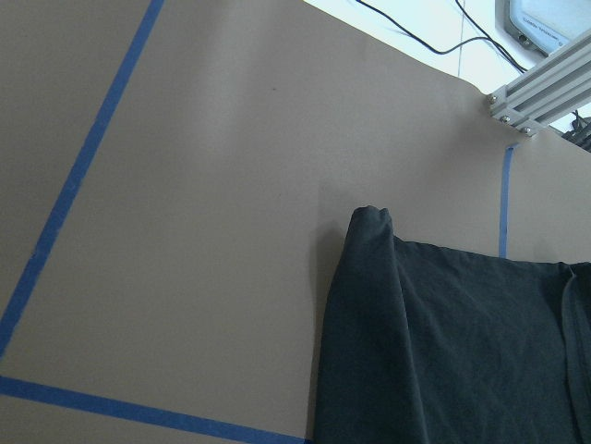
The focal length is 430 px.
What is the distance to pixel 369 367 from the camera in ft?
1.11

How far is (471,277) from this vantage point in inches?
16.51

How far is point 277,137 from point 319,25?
142 millimetres

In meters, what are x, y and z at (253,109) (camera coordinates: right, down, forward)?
(-0.038, -0.101, 0.379)

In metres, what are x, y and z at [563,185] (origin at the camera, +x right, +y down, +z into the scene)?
(0.323, -0.047, 0.516)

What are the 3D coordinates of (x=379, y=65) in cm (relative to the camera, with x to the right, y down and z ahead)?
(8.9, -16.8, 45.4)

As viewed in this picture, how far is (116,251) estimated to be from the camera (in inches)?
11.95

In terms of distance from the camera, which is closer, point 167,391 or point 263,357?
point 167,391

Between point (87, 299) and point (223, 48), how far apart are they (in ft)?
0.79

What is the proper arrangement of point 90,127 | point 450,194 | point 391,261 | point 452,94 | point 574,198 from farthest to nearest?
1. point 574,198
2. point 452,94
3. point 450,194
4. point 391,261
5. point 90,127

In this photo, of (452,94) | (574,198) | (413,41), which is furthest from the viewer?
(413,41)

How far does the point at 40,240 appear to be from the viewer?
0.943 ft

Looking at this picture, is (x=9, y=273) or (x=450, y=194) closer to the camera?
(x=9, y=273)

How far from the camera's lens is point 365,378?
337mm

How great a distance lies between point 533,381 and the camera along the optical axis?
40.7 centimetres

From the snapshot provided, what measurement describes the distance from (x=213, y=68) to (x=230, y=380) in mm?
258

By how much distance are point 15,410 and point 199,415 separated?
112 millimetres

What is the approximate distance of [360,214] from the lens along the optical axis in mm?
359

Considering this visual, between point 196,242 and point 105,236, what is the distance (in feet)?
0.21

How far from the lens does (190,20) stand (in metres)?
0.38

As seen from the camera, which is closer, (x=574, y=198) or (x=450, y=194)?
(x=450, y=194)

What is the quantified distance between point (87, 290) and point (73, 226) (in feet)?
0.15

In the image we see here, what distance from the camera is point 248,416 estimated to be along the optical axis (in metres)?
0.31
